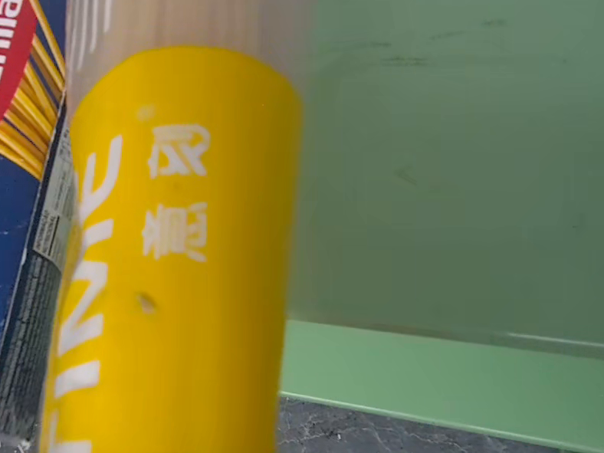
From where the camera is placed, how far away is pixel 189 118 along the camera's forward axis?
0.07 meters

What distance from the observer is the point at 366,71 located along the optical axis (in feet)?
0.73

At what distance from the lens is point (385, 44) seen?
8.90 inches

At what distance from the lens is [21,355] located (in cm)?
15.2

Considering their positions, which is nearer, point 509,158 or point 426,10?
point 509,158

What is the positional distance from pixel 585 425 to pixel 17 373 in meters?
0.28

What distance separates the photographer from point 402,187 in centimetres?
19.8

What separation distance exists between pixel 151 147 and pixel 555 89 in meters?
0.18

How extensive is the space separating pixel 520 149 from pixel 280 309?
157mm

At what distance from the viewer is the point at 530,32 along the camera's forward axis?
0.22 meters

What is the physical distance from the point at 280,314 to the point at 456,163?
0.15m

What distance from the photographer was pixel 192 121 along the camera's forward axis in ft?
0.21

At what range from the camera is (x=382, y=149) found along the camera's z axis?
20.5cm

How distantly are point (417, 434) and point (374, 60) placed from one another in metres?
0.30

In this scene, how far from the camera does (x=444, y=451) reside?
41.5 cm

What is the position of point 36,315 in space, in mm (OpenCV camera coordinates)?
(-92, 28, 161)

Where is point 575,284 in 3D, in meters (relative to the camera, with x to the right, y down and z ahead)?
(0.077, 0.018, 0.179)

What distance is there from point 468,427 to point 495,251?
0.515ft

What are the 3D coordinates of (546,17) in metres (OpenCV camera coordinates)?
(0.082, -0.068, 0.225)
